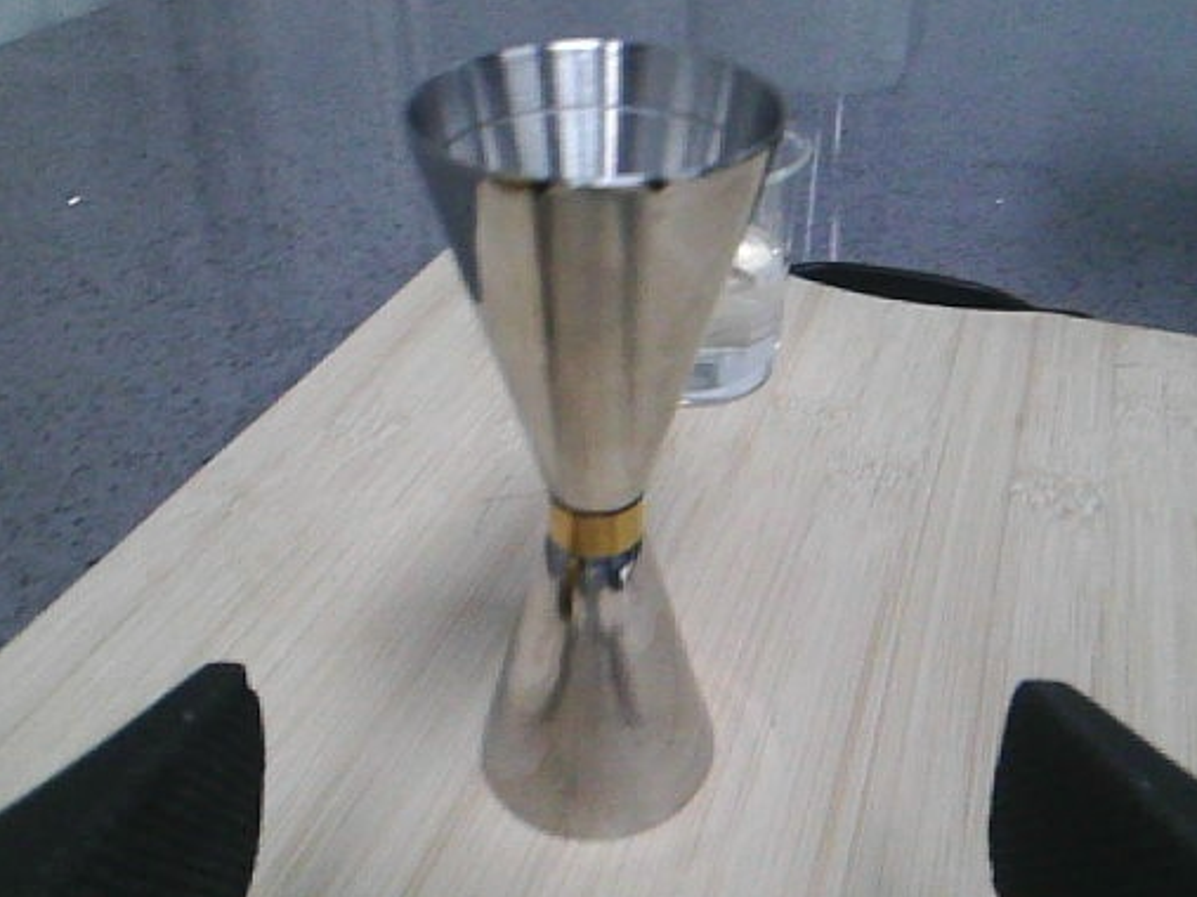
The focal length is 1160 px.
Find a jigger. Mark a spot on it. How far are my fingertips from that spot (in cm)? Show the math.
Where the fingertips would meet: pixel (634, 753), depth ≈ 11.6 cm
Jigger: pixel (577, 185), depth ≈ 12.2 cm
Forward = object depth − fingertip depth = 12.2 − 11.6 = 0.6 cm
Right of the fingertips ≈ -0.6 cm
Down from the fingertips ≈ -5.8 cm
Straight-line distance = √(forward² + right² + down²) = √(0.6² + (-0.6)² + (-5.8)²) = 5.9 cm
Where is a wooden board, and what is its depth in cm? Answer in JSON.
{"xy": [959, 503], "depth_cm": 26.3}
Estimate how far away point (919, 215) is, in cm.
43.0
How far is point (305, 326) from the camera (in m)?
0.362
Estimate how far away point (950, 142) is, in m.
0.487
